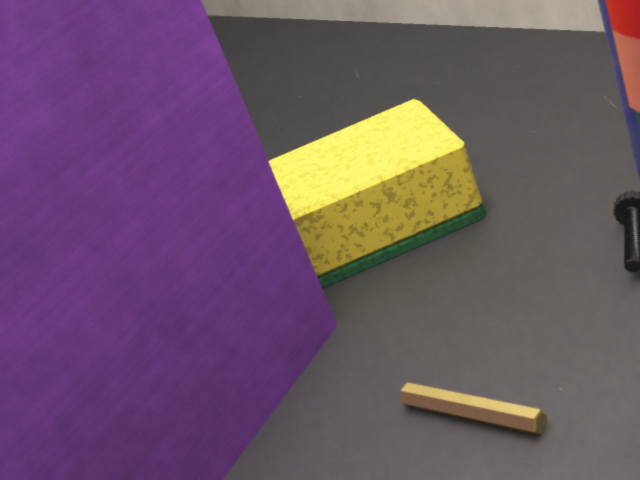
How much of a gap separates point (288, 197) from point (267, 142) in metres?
0.185

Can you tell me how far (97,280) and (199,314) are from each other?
49 millimetres

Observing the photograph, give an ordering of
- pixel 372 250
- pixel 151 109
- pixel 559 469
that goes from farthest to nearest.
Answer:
pixel 372 250
pixel 151 109
pixel 559 469

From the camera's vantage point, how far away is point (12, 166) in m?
0.296

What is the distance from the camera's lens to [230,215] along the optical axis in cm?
37.4

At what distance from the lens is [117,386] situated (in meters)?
0.328

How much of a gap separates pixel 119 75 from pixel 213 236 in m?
0.069

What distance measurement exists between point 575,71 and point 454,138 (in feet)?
0.493

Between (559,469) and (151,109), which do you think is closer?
(559,469)

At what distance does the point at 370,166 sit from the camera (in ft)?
1.494

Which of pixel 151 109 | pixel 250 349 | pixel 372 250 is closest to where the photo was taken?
pixel 151 109

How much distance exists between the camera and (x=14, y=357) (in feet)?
0.969

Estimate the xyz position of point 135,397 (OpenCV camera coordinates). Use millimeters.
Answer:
(-60, 52, 334)

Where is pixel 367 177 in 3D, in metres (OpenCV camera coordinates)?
(0.021, -0.027, 0.447)

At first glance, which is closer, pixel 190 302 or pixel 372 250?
pixel 190 302

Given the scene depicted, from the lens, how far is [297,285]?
1.335ft

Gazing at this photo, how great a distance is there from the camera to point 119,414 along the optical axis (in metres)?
0.328

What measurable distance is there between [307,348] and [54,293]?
13.1 centimetres

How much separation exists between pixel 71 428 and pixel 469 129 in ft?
1.008

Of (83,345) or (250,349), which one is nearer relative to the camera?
(83,345)

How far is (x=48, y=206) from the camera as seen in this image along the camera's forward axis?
306 millimetres

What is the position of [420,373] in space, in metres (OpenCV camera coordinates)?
(0.037, 0.050, 0.381)

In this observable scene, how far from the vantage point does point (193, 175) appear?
1.176ft
